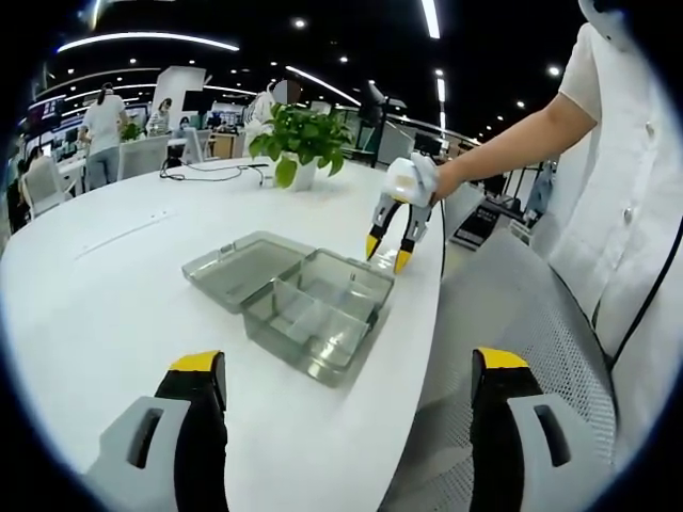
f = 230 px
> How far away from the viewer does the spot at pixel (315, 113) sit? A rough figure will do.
Maybe 63 cm.
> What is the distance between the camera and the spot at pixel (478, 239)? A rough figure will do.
About 272 cm from the camera.
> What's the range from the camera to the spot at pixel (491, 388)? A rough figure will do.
Roughly 7 cm.
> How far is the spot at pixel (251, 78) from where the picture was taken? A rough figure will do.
Close to 370 cm.
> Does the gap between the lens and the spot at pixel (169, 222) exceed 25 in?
No.
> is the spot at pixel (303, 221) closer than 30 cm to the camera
No.
